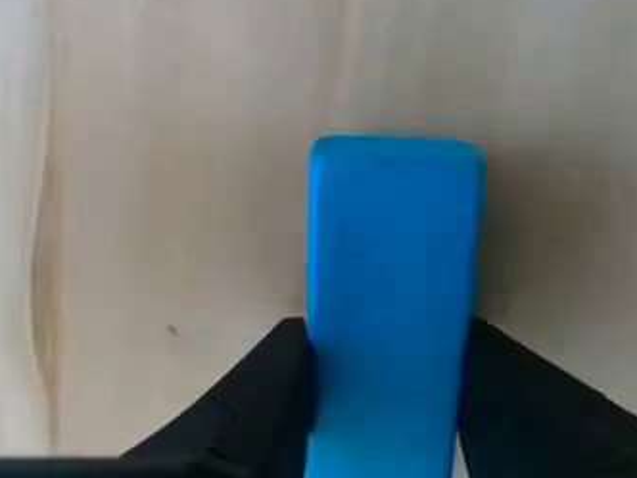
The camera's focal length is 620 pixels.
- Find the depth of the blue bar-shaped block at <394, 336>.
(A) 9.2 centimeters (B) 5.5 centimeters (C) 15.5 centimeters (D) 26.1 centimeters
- A
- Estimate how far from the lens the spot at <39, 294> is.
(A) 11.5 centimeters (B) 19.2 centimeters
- A
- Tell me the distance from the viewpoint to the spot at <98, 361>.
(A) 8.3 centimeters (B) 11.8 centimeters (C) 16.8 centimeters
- B
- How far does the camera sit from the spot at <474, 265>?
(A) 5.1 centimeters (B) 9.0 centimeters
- B
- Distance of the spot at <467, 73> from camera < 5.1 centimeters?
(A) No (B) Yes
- A
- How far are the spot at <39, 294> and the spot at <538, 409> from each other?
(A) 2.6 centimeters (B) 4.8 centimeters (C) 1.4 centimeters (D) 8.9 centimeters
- D
